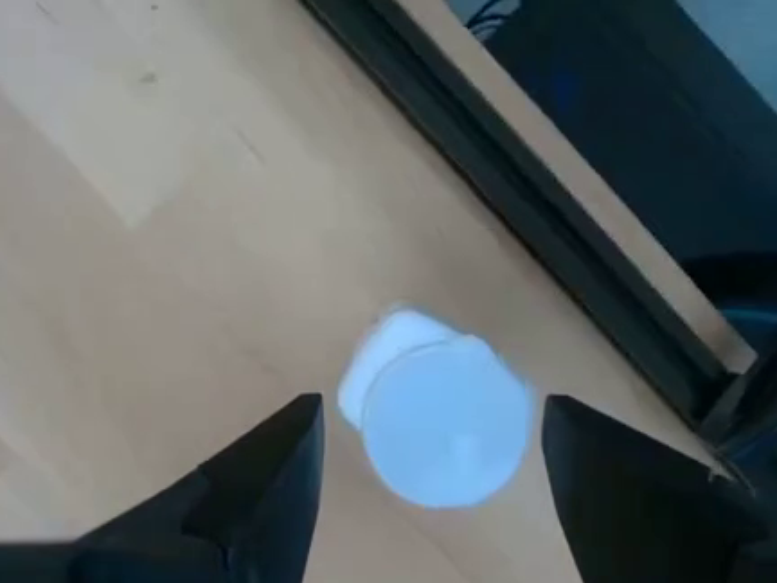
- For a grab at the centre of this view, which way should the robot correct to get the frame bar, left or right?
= right
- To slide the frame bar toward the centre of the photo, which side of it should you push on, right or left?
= right
